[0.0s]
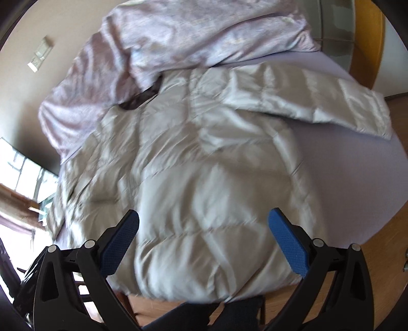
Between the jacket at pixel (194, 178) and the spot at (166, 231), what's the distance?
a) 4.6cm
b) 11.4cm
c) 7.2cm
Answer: c) 7.2cm
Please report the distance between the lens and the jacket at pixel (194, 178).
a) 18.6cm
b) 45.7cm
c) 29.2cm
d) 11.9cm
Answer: a) 18.6cm
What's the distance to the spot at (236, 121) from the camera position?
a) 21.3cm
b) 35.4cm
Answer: a) 21.3cm
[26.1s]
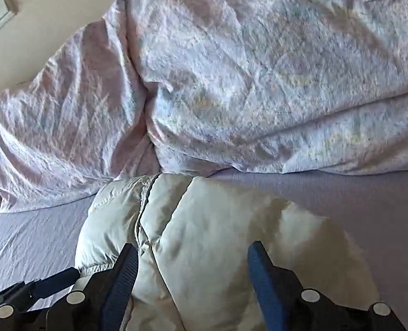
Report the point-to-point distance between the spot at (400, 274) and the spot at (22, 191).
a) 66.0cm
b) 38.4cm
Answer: a) 66.0cm
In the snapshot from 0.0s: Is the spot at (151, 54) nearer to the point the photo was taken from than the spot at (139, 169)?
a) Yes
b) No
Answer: b) No
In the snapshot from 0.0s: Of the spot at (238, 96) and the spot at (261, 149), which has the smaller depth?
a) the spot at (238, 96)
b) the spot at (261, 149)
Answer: b) the spot at (261, 149)
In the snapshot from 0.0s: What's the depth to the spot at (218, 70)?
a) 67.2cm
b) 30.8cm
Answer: b) 30.8cm
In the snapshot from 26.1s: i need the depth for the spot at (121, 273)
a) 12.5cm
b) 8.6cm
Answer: b) 8.6cm
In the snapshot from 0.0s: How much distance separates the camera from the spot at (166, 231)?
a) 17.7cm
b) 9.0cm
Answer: a) 17.7cm
